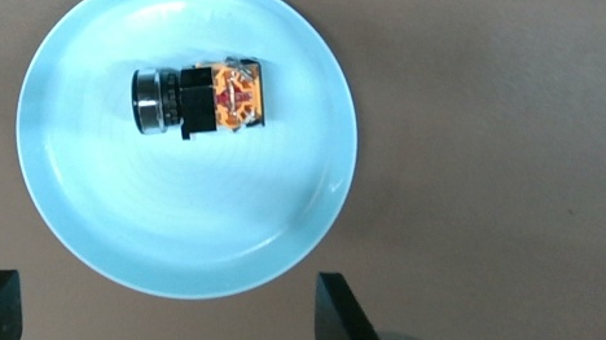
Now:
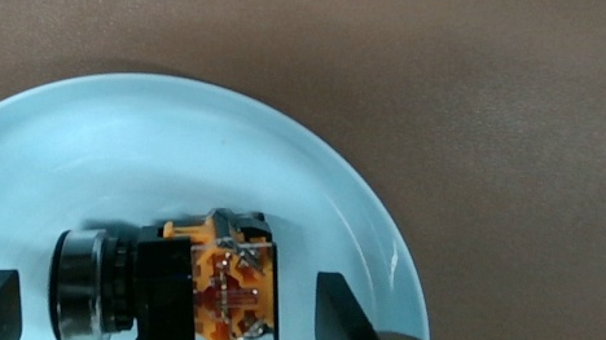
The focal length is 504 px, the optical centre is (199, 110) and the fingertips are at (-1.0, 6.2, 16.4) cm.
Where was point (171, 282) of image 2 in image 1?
[200, 90]
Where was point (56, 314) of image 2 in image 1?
[138, 113]
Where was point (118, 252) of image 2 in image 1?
[169, 78]
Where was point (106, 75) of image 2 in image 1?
out of view
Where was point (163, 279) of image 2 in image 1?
[196, 88]
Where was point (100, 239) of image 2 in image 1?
[158, 73]
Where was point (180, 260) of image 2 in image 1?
[205, 77]
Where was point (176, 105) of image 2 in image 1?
out of view
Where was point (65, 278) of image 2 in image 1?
[141, 94]
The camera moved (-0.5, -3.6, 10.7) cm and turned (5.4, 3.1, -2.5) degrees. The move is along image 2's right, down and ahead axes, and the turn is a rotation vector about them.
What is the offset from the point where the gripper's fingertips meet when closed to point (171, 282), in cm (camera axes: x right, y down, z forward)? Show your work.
Same point in image 1: (200, 90)
Lens distortion: small
Corrected for the turn = (200, 90) rotated by (-5.4, -3.1, 2.5) degrees = (173, 137)
Parallax in y = 137 - 282 = -145 px
Pixels from centre = 137 - 110 = 27 px
Depth = (focal length × move down - pixels from centre × move ahead) / parallax = (504 × (-3.6) - 27 × 10.7) / (-145) = (-1814.4 - 288.9) / (-145) = -2103.3 / (-145) = 14.5 cm
Right of the camera = (x - centre x) × depth / focal length = (171 - 199) × 14.5 / 504 = -0.8 cm
Down from the camera = (y - centre y) × depth / focal length = (282 - 110) × 14.5 / 504 = 4.9 cm
Offset = (right, down, depth) - fingertips = (-0.8, 4.9, 14.5) - (-1.0, 6.2, 16.4) = (0.2, -1.3, -1.9) cm
Between the fingers? maybe
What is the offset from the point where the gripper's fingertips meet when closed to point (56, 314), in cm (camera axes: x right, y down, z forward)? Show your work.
Same point in image 1: (138, 113)
Lens distortion: small
Corrected for the turn = (138, 113) rotated by (-5.4, -3.1, 2.5) degrees = (109, 158)
Parallax in y = 158 - 314 = -156 px
Pixels from centre = 158 - 110 = 48 px
Depth = (focal length × move down - pixels from centre × move ahead) / parallax = (504 × (-3.6) - 48 × 10.7) / (-156) = (-1814.4 - 513.6) / (-156) = -2328 / (-156) = 14.9 cm
Right of the camera = (x - centre x) × depth / focal length = (56 - 199) × 14.9 / 504 = -4.2 cm
Down from the camera = (y - centre y) × depth / focal length = (314 - 110) × 14.9 / 504 = 6.0 cm
Offset = (right, down, depth) - fingertips = (-4.2, 6.0, 14.9) - (-1.0, 6.2, 16.4) = (-3.2, -0.2, -1.5) cm
Between the fingers? maybe
